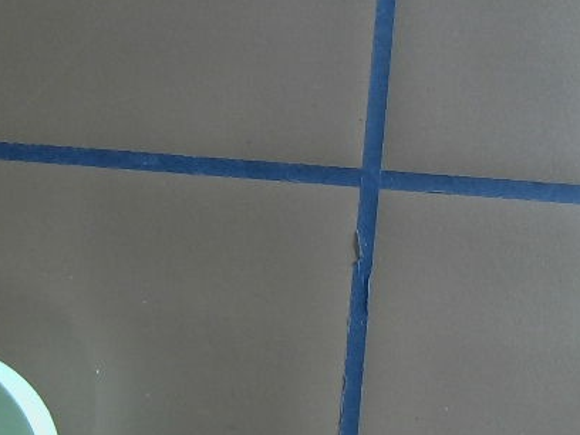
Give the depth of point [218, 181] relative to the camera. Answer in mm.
357 mm
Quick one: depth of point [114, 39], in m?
0.366 m
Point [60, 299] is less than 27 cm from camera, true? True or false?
false
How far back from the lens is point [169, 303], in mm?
357 mm
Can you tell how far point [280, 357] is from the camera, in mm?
350 mm
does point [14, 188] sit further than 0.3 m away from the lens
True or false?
true
